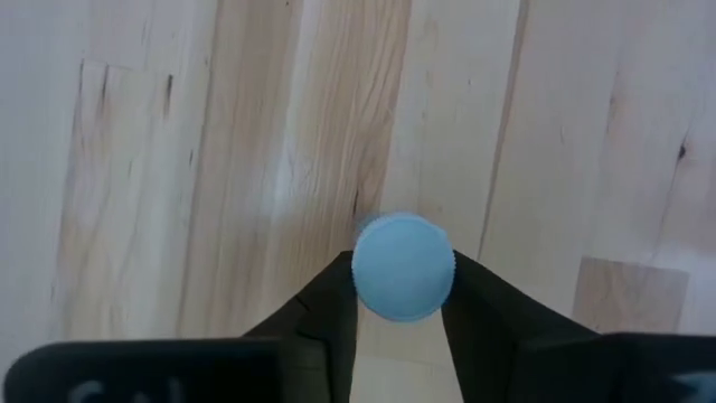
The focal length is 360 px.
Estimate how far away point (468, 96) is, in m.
0.148
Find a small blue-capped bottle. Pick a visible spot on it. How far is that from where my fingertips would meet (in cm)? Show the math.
Where the fingertips would meet: at (395, 268), depth ≈ 11.0 cm
Small blue-capped bottle: at (404, 269), depth ≈ 8.6 cm
Ahead = object depth - fingertip depth = 8.6 - 11.0 = -2.4 cm
Right of the fingertips ≈ 0.0 cm
Down from the fingertips ≈ -0.4 cm
Total distance = √(ahead² + right² + down²) = √((-2.4)² + 0.0² + (-0.4)²) = 2.4 cm
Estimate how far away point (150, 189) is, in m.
0.150
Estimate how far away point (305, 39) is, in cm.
14.7
